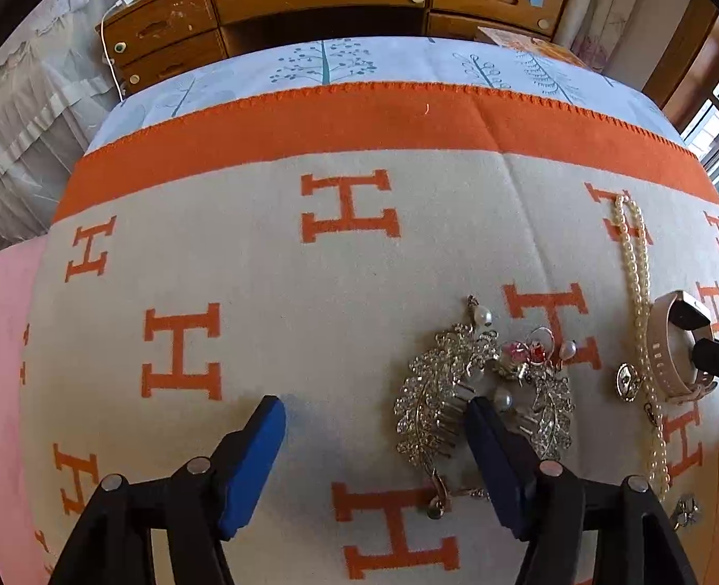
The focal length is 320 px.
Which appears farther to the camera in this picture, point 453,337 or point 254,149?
point 254,149

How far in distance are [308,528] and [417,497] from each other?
4.5cm

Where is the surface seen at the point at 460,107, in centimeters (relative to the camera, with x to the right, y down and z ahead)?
(6.6, -12.7, 18.5)

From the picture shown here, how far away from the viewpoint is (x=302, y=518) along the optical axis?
102mm

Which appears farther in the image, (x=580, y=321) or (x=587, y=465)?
(x=580, y=321)

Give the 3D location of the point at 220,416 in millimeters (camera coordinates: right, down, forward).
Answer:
(-58, 50, 118)

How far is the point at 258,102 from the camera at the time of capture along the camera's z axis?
0.195 meters

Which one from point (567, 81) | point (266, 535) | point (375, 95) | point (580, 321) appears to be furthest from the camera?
point (567, 81)

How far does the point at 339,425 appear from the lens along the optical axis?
0.116 meters

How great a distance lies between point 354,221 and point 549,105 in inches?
7.79

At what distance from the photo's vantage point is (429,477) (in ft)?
0.350

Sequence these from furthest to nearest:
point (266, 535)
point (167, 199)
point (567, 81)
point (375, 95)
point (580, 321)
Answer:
point (567, 81) > point (375, 95) > point (167, 199) > point (580, 321) > point (266, 535)

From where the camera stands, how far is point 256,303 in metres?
0.136

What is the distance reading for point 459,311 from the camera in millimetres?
131

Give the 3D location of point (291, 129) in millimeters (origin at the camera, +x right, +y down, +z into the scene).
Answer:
(-42, -101, 179)

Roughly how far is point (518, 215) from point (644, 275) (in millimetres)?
91

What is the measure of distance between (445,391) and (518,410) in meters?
0.033

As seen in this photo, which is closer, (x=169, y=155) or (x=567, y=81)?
(x=169, y=155)

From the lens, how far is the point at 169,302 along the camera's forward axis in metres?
0.138

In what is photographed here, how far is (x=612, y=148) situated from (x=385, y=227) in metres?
0.208

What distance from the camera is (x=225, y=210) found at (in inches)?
6.16

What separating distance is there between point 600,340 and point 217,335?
0.589ft

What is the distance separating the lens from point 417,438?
4.42 inches
